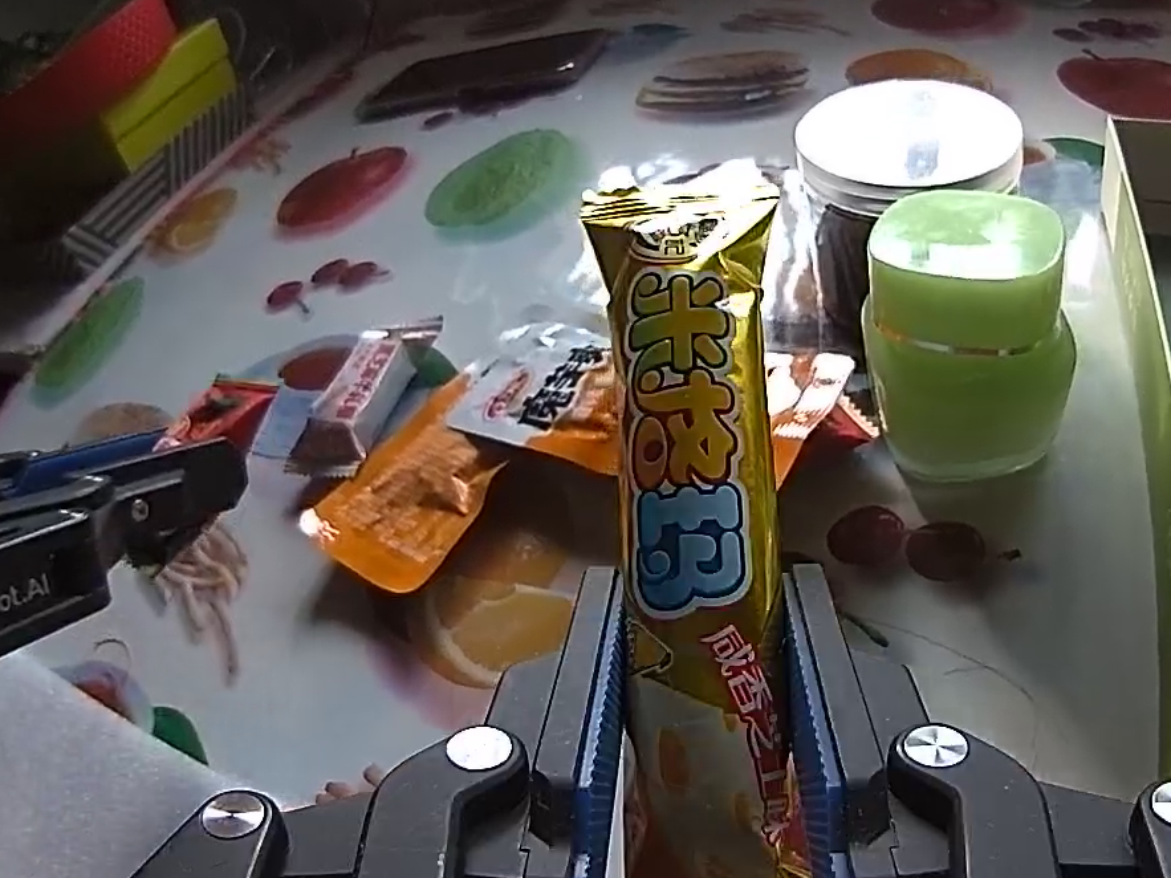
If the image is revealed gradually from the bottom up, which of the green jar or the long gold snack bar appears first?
The long gold snack bar

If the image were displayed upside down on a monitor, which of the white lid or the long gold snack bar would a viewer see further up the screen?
The long gold snack bar

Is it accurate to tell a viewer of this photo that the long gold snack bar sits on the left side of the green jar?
Yes

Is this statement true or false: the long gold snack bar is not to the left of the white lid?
False

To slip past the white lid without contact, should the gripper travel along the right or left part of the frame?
Left

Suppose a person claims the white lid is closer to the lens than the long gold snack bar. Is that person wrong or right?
Wrong

